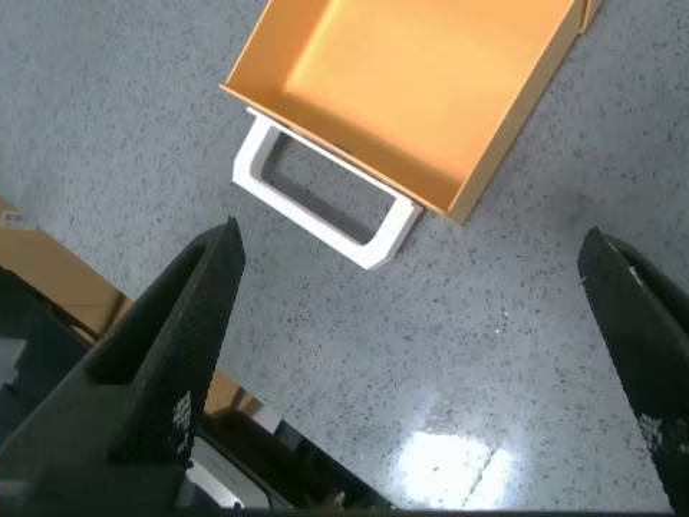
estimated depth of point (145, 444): 0.07 m
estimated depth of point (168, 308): 0.09 m
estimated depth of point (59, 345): 0.51 m
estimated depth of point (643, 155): 0.29 m
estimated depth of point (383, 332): 0.35 m
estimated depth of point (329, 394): 0.36 m
